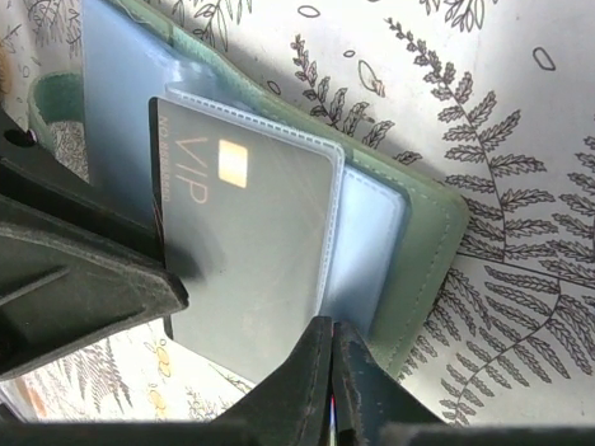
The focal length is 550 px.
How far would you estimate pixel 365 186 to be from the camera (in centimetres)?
12.2

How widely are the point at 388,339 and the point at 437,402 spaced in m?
0.02

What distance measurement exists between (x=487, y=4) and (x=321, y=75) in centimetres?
4.5

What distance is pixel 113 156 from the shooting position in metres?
0.19

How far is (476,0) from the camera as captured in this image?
0.10 meters

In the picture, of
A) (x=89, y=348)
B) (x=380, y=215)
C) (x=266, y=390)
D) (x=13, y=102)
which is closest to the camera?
(x=266, y=390)

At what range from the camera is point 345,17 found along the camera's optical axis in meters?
0.12

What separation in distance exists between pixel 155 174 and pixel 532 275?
0.10 meters

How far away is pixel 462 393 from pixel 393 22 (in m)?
0.09

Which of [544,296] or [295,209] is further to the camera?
[295,209]

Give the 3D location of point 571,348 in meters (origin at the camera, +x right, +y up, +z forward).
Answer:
(0.056, -0.026, 0.107)

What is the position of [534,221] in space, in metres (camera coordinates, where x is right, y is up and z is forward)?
(0.047, 0.000, 0.105)

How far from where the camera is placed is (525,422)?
0.12m

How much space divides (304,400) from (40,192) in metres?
0.13

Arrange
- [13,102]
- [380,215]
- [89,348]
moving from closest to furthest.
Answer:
[380,215] < [13,102] < [89,348]

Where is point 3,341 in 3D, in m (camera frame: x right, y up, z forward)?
(-0.096, -0.039, 0.183)

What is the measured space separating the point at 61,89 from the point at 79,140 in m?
0.02

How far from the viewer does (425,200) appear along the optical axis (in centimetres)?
11.7

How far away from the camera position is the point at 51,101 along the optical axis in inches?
9.17

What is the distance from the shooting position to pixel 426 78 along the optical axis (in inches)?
4.49

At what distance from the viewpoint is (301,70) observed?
0.455 feet

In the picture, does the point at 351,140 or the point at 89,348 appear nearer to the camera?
the point at 351,140

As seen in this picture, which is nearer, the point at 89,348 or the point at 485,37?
the point at 485,37
